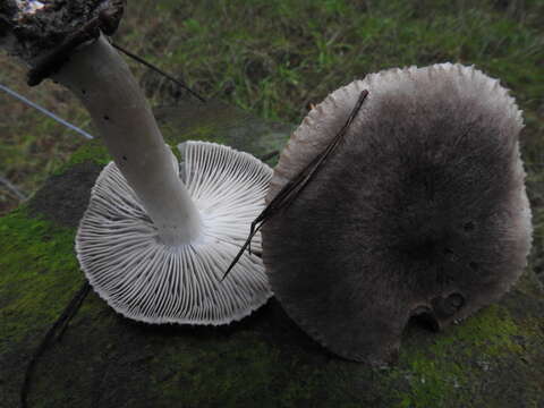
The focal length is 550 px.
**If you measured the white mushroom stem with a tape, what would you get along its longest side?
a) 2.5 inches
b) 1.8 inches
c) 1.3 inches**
b)

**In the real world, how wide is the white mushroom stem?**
0.4 inches

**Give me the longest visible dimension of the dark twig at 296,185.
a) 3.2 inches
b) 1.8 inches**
b)

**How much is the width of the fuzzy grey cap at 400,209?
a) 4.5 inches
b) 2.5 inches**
b)

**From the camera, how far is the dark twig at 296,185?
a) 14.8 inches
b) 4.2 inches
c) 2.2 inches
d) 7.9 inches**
b)

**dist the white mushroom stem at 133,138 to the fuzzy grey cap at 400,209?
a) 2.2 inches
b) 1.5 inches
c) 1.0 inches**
a)

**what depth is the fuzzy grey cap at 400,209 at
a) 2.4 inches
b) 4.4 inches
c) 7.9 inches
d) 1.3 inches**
b)

